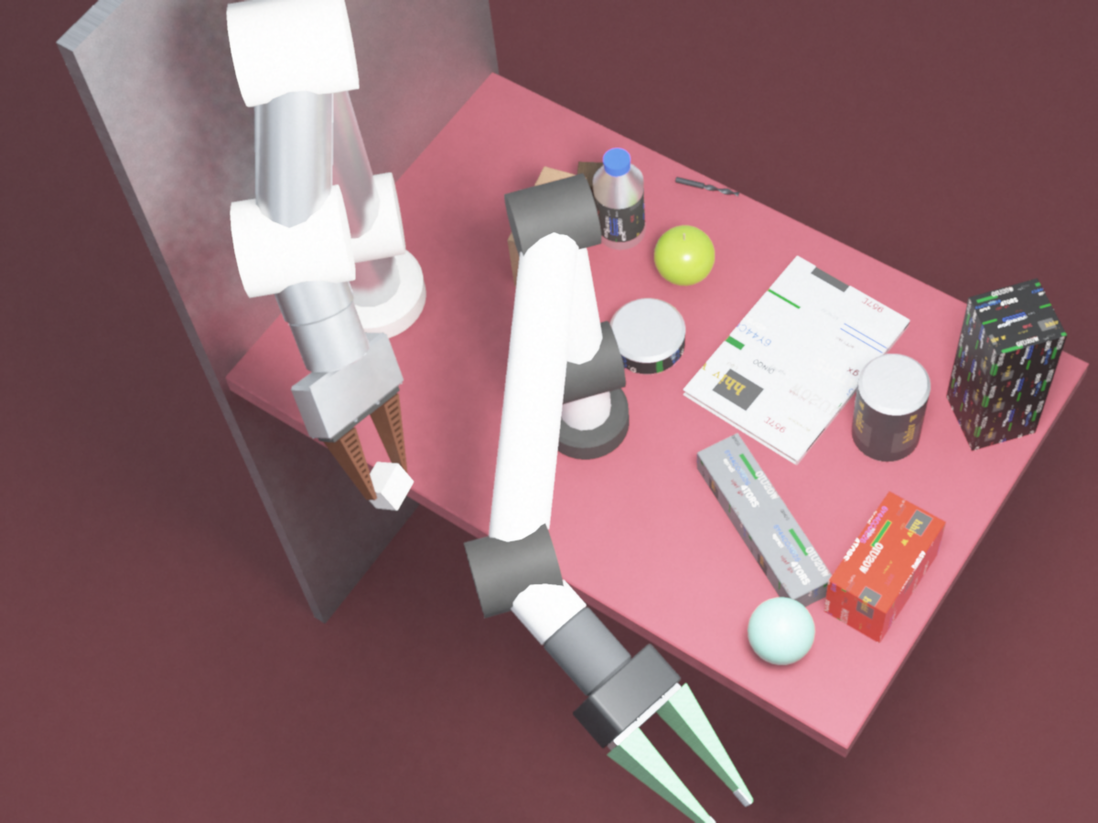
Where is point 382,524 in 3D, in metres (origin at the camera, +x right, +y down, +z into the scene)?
(-0.244, 0.165, 2.651)

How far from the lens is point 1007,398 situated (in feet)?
6.129

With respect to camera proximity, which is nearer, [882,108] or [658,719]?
[658,719]

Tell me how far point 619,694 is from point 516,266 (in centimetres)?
60.3

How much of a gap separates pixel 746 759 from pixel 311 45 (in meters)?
1.315

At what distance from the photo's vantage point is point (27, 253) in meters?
3.029

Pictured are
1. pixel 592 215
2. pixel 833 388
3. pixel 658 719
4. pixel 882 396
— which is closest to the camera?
pixel 592 215

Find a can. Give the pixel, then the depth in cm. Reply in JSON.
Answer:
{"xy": [649, 336], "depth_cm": 201.4}

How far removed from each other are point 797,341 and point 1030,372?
0.286 m

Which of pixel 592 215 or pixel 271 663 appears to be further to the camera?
pixel 271 663

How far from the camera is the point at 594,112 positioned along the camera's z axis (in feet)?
10.157

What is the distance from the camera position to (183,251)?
187.5 cm

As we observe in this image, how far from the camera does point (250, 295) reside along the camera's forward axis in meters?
1.692

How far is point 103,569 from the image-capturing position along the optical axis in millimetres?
2720

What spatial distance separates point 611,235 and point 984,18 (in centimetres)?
133.3

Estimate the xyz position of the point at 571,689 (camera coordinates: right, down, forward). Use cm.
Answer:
(3.2, 39.4, 257.0)

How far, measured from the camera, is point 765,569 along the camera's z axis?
188.3cm

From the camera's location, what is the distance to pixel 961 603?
2.593 m
